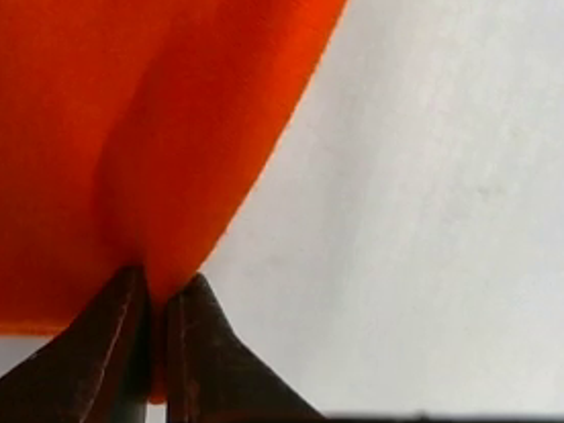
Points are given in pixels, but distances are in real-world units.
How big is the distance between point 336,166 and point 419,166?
0.021m

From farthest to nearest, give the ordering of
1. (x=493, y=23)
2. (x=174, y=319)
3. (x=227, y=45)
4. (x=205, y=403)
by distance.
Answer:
(x=493, y=23)
(x=227, y=45)
(x=174, y=319)
(x=205, y=403)

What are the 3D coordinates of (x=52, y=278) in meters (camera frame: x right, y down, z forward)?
(-0.042, 0.012, 0.143)

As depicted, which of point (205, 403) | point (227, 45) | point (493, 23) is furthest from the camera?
point (493, 23)

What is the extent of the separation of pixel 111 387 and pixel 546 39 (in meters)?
0.131

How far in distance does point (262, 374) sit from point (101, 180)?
61mm

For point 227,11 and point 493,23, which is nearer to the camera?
point 227,11

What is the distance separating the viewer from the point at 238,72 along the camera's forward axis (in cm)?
14.3

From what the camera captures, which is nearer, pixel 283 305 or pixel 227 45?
pixel 227 45

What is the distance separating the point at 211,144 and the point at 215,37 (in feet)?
0.063

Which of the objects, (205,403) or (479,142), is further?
(479,142)

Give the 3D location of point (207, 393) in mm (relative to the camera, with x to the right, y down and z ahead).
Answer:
(-8, 19, 85)

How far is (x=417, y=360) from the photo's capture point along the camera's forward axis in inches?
8.06

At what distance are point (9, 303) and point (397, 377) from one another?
0.336 ft

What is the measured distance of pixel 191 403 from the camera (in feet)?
0.275

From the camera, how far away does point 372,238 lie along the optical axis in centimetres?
18.0

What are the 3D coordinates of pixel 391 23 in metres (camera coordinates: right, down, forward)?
(0.021, -0.037, 0.159)

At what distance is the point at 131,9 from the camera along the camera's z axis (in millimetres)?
133

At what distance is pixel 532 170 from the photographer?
19.5 centimetres

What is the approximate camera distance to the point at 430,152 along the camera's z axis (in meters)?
0.178

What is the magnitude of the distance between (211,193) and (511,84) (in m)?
0.075

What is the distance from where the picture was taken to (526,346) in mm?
222

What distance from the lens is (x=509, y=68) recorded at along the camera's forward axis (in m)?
0.178
